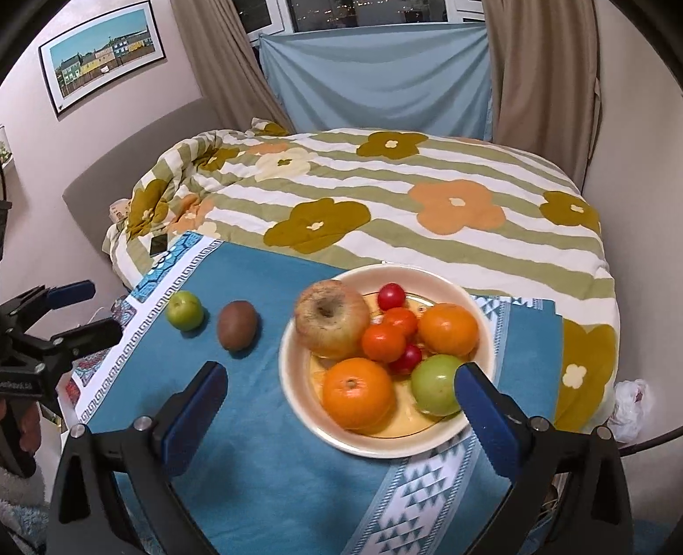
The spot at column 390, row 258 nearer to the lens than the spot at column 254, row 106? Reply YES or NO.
YES

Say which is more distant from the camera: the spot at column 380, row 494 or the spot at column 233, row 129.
the spot at column 233, row 129

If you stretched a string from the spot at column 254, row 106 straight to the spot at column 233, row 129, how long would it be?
22.5 centimeters

